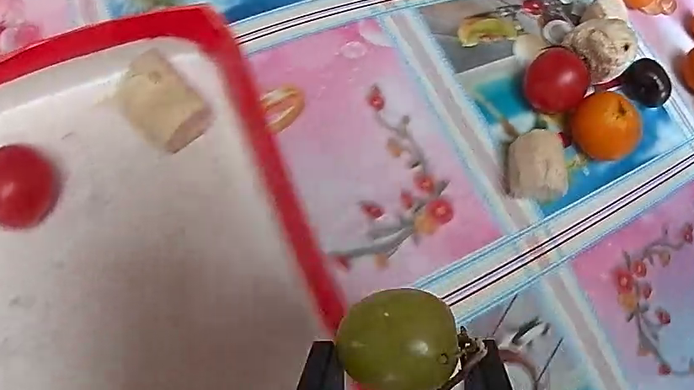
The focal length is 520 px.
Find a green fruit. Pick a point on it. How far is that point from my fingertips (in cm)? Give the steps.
Where the fingertips would meet: at (401, 356), depth ~ 13.1 cm
Green fruit: at (397, 347), depth ~ 10.9 cm
Ahead = object depth - fingertip depth = 10.9 - 13.1 = -2.2 cm
Right of the fingertips ~ -0.1 cm
Down from the fingertips ~ -0.8 cm
Total distance = sqrt(ahead**2 + right**2 + down**2) = sqrt((-2.2)**2 + (-0.1)**2 + (-0.8)**2) = 2.3 cm
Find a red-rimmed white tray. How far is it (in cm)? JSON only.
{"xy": [112, 339], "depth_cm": 16.4}
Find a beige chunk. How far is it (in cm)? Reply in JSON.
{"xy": [154, 96], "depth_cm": 17.8}
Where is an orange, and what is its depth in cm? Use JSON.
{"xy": [603, 126], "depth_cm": 23.1}
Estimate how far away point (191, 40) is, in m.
0.207
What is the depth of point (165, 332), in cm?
17.1
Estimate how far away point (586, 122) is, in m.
0.235
